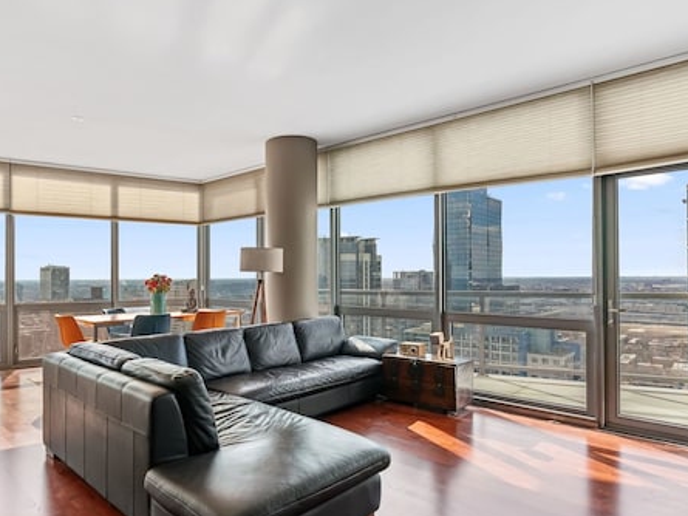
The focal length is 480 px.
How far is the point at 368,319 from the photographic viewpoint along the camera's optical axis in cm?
554

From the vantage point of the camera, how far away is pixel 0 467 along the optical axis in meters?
2.82

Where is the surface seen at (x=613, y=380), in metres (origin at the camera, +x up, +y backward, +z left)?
(-0.99, -3.95, -2.14)

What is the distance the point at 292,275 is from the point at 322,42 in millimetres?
2679

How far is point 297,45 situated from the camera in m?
3.25

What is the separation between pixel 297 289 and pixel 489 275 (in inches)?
79.5

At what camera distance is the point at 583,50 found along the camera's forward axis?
3514mm

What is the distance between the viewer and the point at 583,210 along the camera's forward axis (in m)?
4.20

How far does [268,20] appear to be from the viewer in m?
2.94

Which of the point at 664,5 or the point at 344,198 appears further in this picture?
the point at 344,198

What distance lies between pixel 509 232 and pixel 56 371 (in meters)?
3.91

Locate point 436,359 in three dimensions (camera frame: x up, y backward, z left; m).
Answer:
(-0.92, -4.35, -0.83)

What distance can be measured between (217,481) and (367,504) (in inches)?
31.9

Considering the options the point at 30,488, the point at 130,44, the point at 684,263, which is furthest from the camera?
the point at 684,263

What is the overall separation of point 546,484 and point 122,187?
20.8 feet

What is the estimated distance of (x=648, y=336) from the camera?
387 centimetres

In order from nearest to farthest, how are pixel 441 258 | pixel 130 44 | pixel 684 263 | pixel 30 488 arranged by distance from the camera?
1. pixel 30 488
2. pixel 130 44
3. pixel 684 263
4. pixel 441 258

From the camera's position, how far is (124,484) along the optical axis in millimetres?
2158

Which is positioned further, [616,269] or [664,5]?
[616,269]

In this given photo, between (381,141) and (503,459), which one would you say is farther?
(381,141)

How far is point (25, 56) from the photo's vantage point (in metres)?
3.22

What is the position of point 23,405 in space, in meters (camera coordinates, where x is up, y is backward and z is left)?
(-1.39, -4.19, 3.02)

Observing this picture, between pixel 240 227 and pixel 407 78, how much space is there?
13.2 ft
